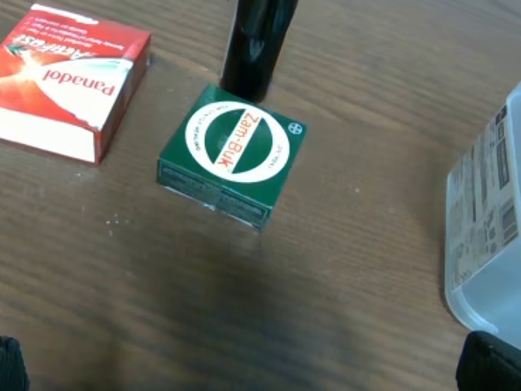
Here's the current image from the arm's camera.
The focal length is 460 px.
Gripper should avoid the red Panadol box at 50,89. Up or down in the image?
Down.
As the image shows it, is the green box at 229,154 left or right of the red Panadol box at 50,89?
Right.
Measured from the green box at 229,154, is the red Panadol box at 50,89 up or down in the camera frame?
Up.
